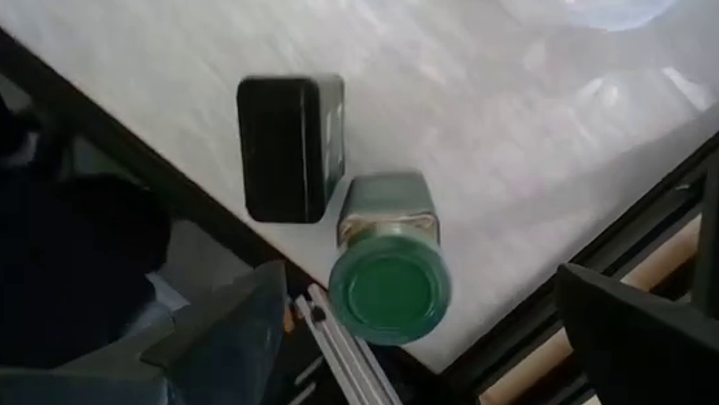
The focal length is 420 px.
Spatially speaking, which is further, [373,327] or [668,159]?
[668,159]

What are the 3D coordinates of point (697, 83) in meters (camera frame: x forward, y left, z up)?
(0.215, -0.180, 0.063)

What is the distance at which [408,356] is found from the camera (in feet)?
0.915

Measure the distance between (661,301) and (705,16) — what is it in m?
0.207

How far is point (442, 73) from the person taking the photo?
0.733ft

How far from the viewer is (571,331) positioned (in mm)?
97

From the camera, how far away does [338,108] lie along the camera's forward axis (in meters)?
0.213

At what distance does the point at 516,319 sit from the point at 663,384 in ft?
0.673

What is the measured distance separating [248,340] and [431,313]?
8.4 cm

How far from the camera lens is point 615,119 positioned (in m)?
0.224

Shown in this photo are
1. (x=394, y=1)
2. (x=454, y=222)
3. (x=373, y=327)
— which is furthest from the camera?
(x=454, y=222)

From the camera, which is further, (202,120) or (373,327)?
(202,120)

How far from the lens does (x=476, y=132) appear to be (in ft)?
0.760

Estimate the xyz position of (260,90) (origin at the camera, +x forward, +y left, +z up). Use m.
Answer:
(0.154, 0.035, 0.040)

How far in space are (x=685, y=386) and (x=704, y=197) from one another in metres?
0.192

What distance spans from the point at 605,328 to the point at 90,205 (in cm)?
27.6

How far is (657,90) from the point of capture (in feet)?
0.714

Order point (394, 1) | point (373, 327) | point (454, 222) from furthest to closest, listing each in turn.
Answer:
point (454, 222), point (394, 1), point (373, 327)

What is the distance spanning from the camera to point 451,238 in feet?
0.826

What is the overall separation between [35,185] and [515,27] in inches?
11.31

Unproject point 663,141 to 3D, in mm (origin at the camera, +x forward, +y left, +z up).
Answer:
(225, -169, 34)

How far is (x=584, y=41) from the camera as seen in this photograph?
0.700 ft

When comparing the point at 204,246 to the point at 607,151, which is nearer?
the point at 607,151
